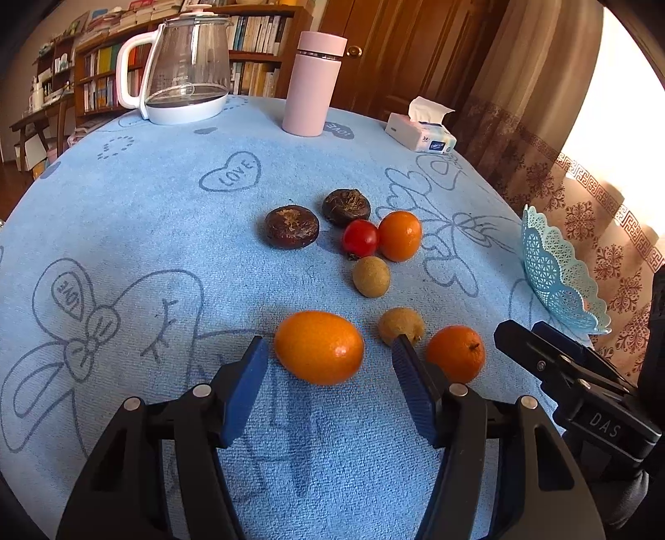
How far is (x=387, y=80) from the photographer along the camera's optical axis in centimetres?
97.6

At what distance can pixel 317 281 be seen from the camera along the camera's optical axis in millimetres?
170

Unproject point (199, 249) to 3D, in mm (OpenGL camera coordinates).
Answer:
(-90, 17, -160)

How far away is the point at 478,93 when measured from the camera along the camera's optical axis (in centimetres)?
75.4

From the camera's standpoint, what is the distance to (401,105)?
1063mm

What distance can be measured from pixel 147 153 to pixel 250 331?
251 mm

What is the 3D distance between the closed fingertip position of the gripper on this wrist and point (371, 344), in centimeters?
3.3

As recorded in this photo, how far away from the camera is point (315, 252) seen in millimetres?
188

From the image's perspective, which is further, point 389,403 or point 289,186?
point 289,186

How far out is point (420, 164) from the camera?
0.363 metres

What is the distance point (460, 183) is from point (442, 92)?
1.043 metres

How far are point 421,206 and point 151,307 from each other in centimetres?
27.7

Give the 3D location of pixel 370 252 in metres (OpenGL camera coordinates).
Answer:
(0.030, 0.016, -0.185)

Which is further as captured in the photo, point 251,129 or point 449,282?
point 251,129

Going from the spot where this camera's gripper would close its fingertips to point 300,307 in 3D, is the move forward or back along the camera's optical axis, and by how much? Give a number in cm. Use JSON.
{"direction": "forward", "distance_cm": 2.2}

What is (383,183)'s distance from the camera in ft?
0.937

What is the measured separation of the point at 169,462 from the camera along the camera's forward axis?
7.4cm

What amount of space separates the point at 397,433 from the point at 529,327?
0.618 feet

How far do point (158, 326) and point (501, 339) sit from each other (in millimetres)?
192

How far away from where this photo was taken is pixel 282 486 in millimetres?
84

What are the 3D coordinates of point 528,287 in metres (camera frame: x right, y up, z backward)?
(0.242, -0.017, -0.242)

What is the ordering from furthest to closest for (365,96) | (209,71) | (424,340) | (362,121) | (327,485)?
(365,96) > (362,121) > (209,71) > (424,340) > (327,485)

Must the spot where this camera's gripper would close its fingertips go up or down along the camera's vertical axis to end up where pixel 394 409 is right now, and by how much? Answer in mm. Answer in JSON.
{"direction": "down", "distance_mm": 39}

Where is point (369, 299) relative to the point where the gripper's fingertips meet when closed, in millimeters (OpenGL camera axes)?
(27, 18, -40)

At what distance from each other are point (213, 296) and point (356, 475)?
0.126m

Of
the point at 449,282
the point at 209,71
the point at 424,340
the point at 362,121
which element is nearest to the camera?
the point at 424,340

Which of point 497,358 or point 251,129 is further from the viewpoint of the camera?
point 251,129
